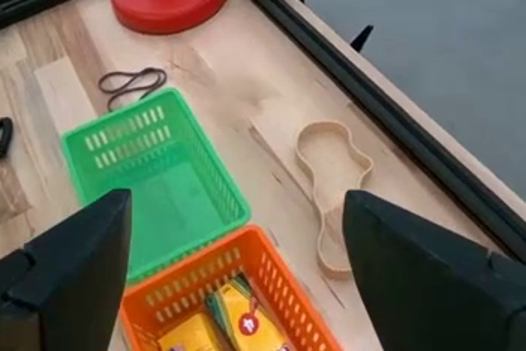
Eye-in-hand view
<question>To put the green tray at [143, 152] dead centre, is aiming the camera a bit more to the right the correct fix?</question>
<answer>no</answer>
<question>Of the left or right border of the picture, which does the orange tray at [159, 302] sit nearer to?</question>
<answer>left</answer>
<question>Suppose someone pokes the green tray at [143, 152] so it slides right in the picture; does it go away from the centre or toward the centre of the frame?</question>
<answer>toward the centre</answer>
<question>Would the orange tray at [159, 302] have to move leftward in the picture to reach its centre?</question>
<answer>no</answer>
